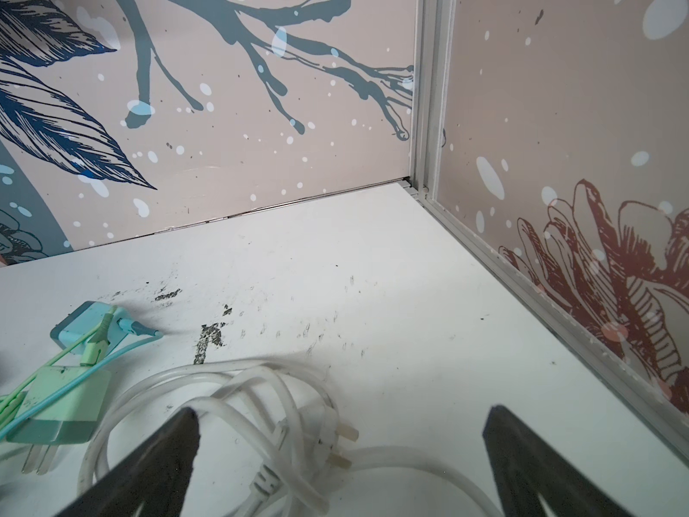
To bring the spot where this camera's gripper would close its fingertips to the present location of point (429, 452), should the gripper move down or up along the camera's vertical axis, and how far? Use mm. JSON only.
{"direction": "down", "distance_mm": 64}

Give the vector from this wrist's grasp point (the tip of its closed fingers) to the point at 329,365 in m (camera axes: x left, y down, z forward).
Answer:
(0.011, 0.031, 0.140)

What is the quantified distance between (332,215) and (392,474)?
304mm

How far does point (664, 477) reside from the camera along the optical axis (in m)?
0.164

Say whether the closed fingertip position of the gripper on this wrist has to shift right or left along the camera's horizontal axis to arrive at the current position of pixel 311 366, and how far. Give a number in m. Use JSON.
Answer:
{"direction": "left", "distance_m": 0.025}

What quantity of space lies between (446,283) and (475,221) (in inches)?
6.89

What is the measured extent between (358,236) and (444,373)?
0.192 metres

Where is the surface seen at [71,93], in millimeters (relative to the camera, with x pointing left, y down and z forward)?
(339, -192, 356)

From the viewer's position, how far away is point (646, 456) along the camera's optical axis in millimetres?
172

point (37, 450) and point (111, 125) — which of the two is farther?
point (111, 125)

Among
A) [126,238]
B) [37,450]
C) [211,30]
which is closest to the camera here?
[37,450]

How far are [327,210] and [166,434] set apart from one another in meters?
0.369

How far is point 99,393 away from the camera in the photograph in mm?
211

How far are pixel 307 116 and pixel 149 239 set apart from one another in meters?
0.284

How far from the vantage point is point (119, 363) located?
0.830ft

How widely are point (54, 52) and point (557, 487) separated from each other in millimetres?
543

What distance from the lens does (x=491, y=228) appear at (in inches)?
15.50

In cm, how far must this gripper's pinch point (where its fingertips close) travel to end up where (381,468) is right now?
11.2

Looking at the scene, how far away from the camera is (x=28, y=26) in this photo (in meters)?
0.318

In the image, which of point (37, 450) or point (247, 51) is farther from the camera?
point (247, 51)

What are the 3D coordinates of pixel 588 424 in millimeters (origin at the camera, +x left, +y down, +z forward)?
(-156, 99, 187)

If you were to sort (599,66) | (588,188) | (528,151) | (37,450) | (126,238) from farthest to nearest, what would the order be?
(126,238)
(528,151)
(588,188)
(599,66)
(37,450)

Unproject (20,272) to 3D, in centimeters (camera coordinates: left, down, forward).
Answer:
(41.8, 1.6, 37.3)

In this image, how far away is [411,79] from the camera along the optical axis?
17.45 inches

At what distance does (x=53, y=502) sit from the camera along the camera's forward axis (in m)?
0.179

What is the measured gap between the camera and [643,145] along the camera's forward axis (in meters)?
0.211

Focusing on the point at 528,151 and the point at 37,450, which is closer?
the point at 37,450
